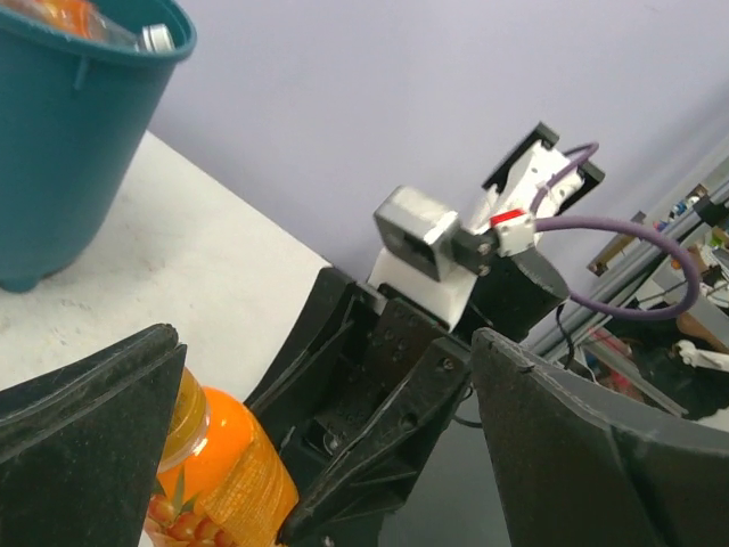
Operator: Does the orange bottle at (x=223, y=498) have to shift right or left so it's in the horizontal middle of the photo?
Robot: right
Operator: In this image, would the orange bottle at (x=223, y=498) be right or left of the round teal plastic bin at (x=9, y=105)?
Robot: right
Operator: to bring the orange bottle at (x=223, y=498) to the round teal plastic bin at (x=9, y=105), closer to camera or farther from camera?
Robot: farther
